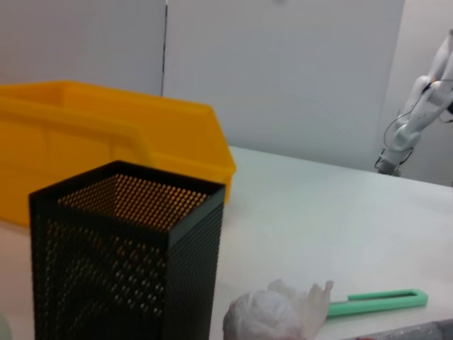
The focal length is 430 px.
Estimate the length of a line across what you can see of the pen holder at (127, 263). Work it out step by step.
Real size ≈ 9.7 cm
Edge pixels: (31, 250), (218, 250)
Size in pixels = 218 - 31 = 187 px
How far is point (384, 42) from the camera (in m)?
0.704
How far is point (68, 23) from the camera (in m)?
0.550
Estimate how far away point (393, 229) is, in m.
0.486
